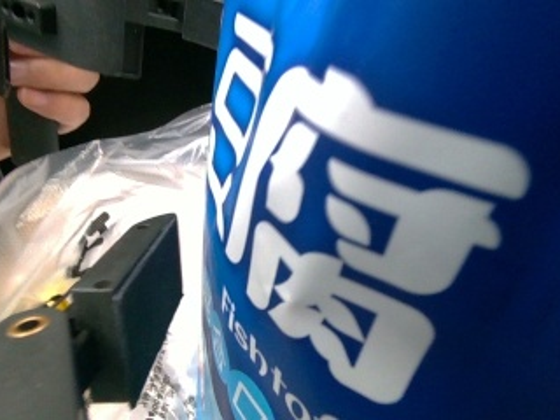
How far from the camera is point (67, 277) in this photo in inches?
7.33

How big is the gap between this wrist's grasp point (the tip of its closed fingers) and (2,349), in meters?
0.07

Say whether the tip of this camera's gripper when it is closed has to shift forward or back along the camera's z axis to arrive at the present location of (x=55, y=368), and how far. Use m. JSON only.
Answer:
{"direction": "back", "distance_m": 0.057}

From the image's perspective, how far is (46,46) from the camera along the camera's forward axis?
0.11 meters

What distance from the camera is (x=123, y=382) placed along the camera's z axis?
7.3 cm

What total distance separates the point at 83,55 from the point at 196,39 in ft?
0.33

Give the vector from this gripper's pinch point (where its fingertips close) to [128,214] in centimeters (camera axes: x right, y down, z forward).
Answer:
(-9.3, -0.6, 10.1)

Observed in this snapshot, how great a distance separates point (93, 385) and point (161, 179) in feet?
0.46

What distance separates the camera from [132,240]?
9.0cm

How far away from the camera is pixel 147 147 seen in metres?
0.19

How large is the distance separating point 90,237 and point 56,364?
16.1 centimetres

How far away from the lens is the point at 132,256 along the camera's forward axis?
8.2 cm

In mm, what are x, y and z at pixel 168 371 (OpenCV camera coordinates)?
(-51, 75, 173)

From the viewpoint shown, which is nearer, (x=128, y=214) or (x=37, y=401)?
(x=37, y=401)

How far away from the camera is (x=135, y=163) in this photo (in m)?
0.19

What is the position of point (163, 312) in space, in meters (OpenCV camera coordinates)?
(-0.027, 0.024, 0.088)

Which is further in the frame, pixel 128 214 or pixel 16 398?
pixel 128 214

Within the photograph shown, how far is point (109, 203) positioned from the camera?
0.21 metres

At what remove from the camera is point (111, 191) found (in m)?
0.20

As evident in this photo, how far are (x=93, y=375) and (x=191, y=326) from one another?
0.408 feet

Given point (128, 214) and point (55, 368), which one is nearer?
point (55, 368)

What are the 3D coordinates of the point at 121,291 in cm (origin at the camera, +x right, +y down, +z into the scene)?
(-3.0, 1.5, 7.1)

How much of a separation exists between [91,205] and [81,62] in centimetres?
10.3

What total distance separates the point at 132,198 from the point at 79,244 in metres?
0.04
